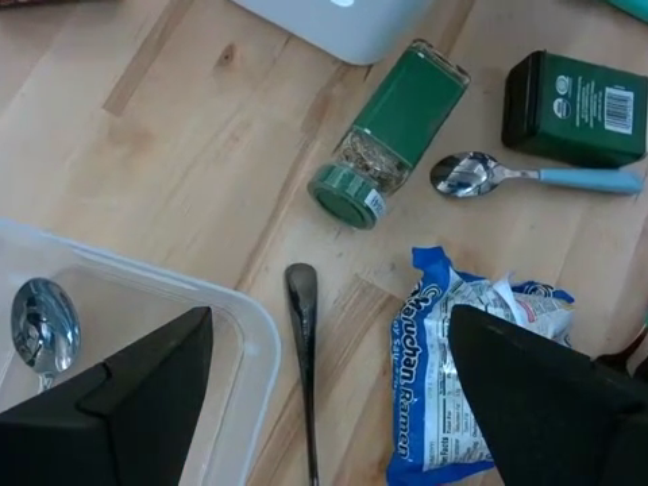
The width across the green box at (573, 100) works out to 9.0 centimeters.
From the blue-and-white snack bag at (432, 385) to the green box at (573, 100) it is 20.0 centimeters.
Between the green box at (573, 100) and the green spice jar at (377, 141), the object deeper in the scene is the green box.
